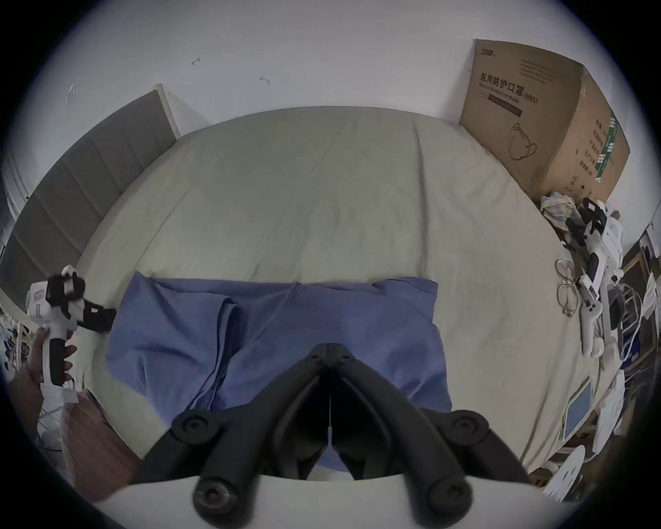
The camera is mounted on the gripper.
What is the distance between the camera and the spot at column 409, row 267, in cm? 23.0 cm
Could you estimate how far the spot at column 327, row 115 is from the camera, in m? 0.577 m
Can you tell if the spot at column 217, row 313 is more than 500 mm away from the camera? No
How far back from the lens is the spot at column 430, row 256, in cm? 23.8 cm
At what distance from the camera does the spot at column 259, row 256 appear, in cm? 24.5 cm
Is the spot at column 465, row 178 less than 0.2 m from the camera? No
